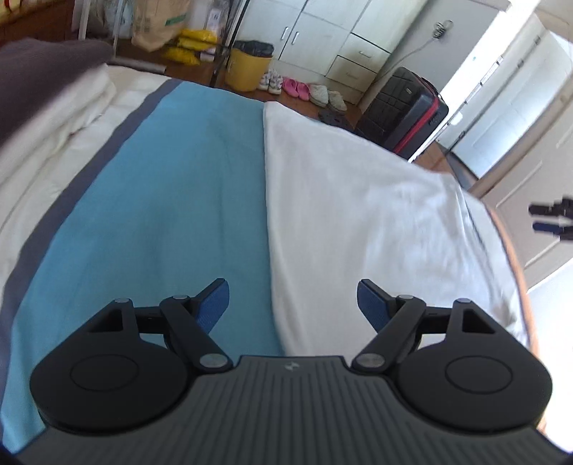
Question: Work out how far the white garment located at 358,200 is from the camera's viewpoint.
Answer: 37.5 cm

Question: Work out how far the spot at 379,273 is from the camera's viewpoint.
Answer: 30.6 cm

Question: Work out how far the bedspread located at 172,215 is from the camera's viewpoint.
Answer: 25.9 cm

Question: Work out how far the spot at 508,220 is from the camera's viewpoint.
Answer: 141.2 cm

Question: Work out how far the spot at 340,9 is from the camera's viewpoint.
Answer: 121.7 cm

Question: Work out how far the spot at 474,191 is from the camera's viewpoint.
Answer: 177.2 cm

